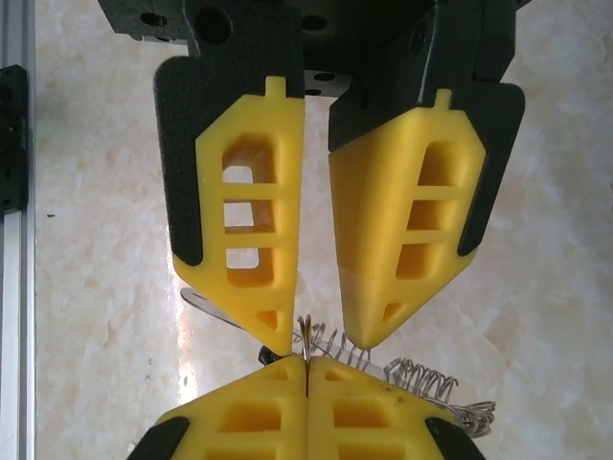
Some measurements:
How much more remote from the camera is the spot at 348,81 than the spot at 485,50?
4.1 cm
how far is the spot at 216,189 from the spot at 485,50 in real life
5.9 cm
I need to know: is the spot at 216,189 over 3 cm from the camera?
yes
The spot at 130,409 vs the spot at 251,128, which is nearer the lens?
the spot at 251,128
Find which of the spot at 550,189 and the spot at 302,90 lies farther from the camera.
the spot at 550,189
